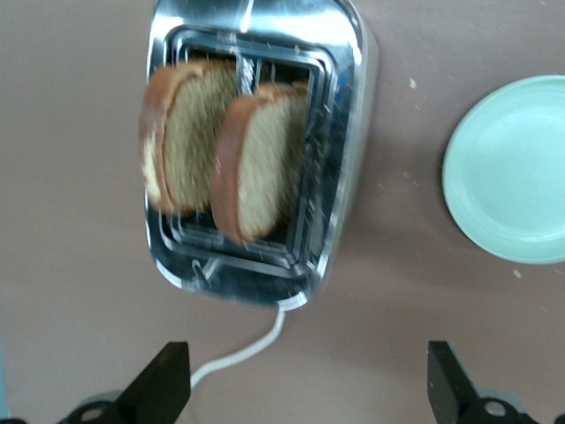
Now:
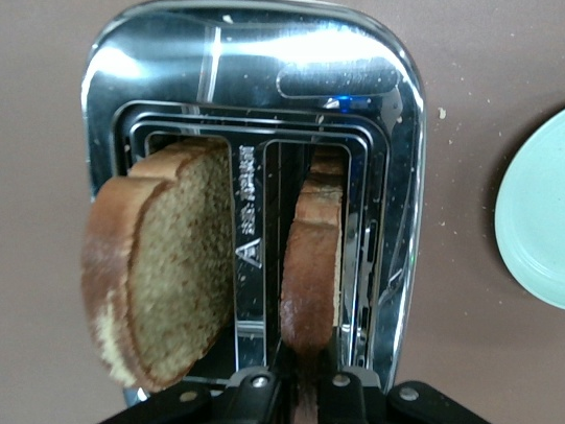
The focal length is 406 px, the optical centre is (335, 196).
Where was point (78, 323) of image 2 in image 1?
[110, 225]
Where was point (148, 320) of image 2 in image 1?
[174, 158]
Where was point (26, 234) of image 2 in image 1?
[81, 146]
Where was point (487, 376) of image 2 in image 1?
[432, 312]
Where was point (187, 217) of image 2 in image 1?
[206, 105]
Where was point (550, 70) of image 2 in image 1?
[500, 58]
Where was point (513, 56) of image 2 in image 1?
[471, 44]
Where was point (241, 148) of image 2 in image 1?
[245, 63]
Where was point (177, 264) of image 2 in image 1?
[195, 133]
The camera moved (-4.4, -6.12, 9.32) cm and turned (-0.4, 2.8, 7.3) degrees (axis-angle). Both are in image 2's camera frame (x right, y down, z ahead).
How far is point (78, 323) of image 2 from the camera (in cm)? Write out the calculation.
Match in image 1: (110, 225)
Lens distortion: small
With the camera's turn undone = (110, 225) rotated by (0.4, -2.8, -7.3) degrees = (89, 253)
Parallax in y = 253 - 323 = -70 px
Pixels from centre = 253 - 196 = 57 px
Depth = (focal length * move down - pixels from centre * move ahead) / parallax = (406 * (-6.12) - 57 * 9.32) / (-70) = (-2484.72 - 531.24) / (-70) = -3015.96 / (-70) = 43.1 cm
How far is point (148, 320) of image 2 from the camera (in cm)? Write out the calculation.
Match in image 1: (174, 158)
Lens distortion: small
With the camera's turn undone = (174, 158) rotated by (0.4, -2.8, -7.3) degrees = (147, 177)
Parallax in y = 177 - 320 = -143 px
Pixels from centre = 177 - 196 = -19 px
Depth = (focal length * move down - pixels from centre * move ahead) / parallax = (406 * (-6.12) - (-19) * 9.32) / (-143) = (-2484.72 - (-177.08)) / (-143) = -2307.64 / (-143) = 16.1 cm
